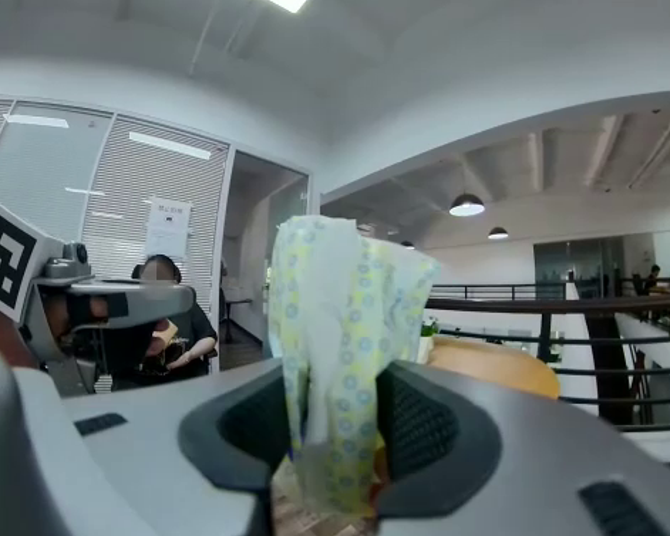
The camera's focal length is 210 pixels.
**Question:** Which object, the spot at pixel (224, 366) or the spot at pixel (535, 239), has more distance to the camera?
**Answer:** the spot at pixel (535, 239)

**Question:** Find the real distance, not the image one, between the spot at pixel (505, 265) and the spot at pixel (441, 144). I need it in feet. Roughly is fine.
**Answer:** approx. 18 feet

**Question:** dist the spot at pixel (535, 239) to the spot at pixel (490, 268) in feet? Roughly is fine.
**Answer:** approx. 5 feet

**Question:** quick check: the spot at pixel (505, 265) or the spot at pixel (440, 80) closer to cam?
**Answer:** the spot at pixel (440, 80)

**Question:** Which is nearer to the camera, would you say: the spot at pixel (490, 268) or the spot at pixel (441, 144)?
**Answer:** the spot at pixel (441, 144)

